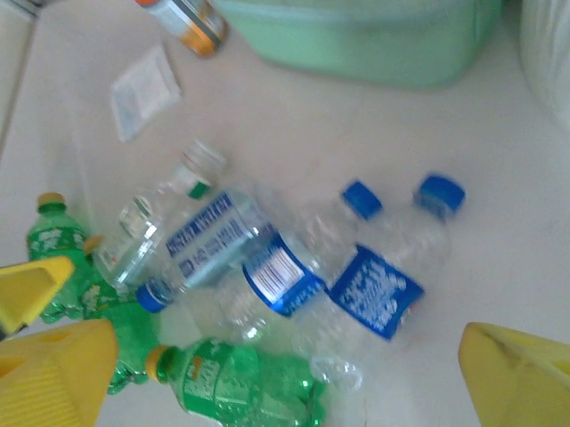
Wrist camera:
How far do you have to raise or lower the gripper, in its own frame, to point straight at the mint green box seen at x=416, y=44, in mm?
up: 69 millimetres

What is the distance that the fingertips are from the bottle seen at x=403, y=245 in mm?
around 146 millimetres

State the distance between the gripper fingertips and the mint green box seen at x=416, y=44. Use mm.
around 220 millimetres

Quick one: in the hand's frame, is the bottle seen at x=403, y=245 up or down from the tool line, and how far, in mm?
down: 44 millimetres

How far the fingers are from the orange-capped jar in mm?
around 364 millimetres

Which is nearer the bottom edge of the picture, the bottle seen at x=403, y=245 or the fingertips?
the fingertips

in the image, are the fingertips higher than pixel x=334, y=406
yes

